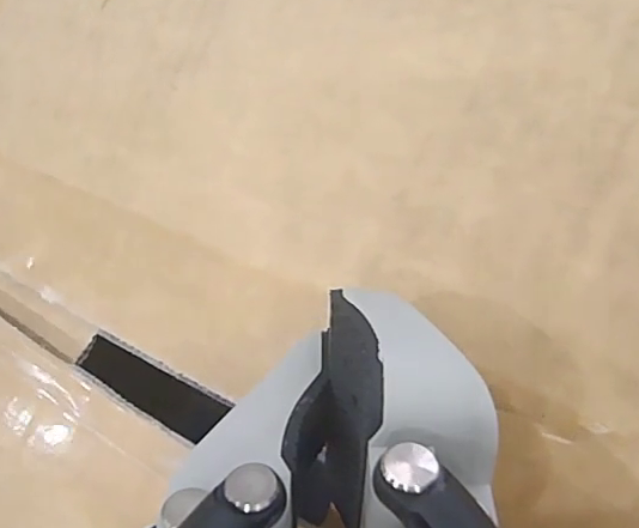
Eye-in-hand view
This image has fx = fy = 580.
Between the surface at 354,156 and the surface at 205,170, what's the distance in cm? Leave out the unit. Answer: 4.0
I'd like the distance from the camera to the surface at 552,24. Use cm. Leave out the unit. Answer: 11.8
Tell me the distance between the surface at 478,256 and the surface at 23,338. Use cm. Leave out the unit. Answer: 12.5
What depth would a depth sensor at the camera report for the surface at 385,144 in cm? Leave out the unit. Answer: 12.8
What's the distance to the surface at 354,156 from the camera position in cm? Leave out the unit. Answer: 13.1
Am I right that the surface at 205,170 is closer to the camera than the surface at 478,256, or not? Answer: No
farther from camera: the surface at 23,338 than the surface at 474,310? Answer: Yes
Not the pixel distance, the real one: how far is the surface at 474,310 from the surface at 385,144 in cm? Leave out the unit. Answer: 4.2
